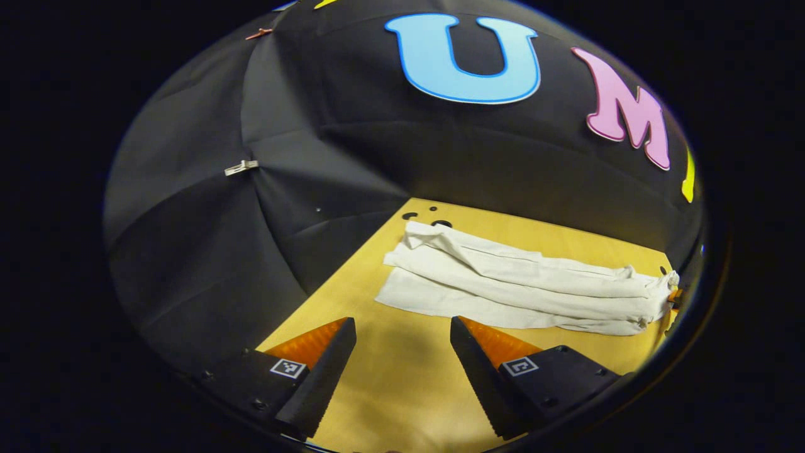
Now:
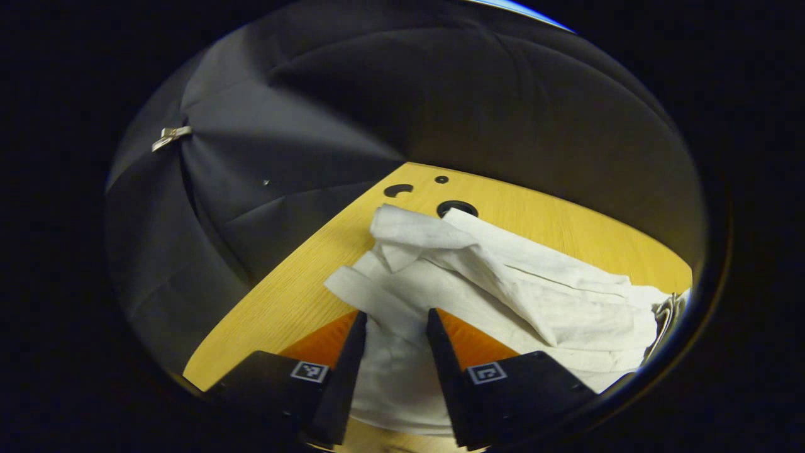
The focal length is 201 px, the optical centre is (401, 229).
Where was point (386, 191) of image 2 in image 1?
[403, 217]
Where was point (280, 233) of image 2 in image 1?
[328, 243]
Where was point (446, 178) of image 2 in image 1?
[436, 208]
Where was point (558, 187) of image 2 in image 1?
[499, 207]
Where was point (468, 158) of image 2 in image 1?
[446, 196]
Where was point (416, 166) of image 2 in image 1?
[418, 200]
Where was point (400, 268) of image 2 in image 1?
[416, 247]
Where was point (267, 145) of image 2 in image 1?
[323, 185]
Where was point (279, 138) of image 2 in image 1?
[332, 181]
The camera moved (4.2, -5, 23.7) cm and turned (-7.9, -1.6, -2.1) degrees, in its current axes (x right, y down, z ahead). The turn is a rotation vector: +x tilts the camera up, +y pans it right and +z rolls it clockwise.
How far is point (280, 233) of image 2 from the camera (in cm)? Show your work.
Same point in image 1: (328, 243)
Lens distortion: too large to triangulate
Estimated depth ≈ 37.1 cm
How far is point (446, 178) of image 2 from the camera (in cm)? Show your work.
Same point in image 1: (436, 208)
Lens distortion: too large to triangulate
Estimated depth ≈ 28.9 cm
